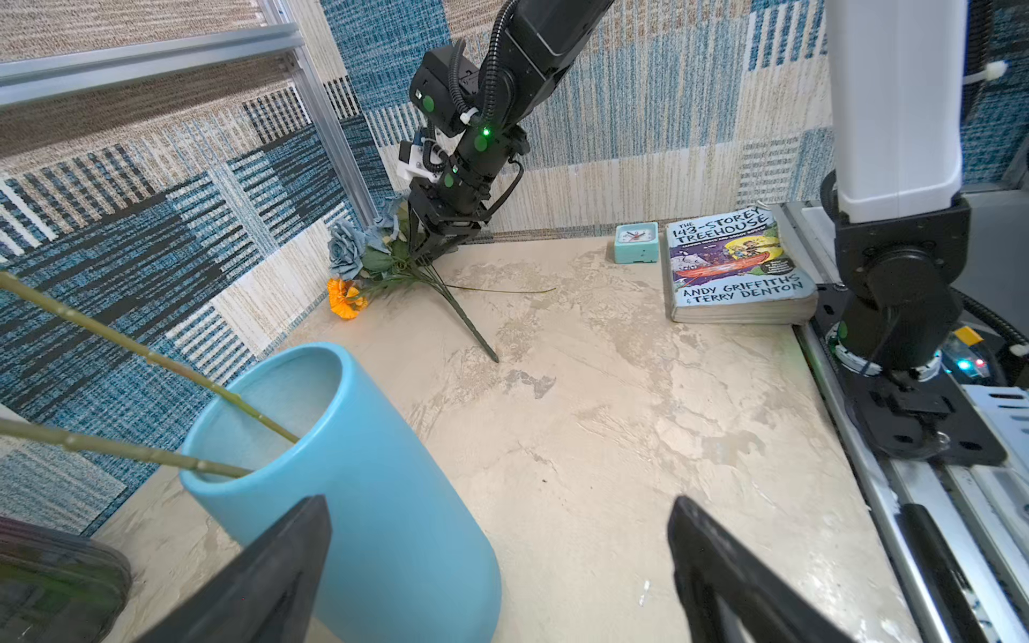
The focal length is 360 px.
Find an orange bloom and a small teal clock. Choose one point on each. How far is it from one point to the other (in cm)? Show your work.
Orange bloom: pixel (344, 304), depth ≈ 59.5 cm
Small teal clock: pixel (634, 235), depth ≈ 54.4 cm
Offset in the image plane ≈ 46.7 cm
Depth offset = 59.5 − 54.4 = 5.1 cm
Straight-line distance = √(offset in the image plane² + depth offset²) = √(46.7² + 5.1²) = 47.0 cm
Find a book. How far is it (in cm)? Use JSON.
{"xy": [737, 279], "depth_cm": 41.7}
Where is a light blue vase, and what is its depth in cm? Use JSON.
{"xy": [409, 585], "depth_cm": 17.2}
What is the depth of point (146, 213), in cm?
47.5
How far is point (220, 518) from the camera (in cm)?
12.8
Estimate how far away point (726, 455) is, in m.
0.299
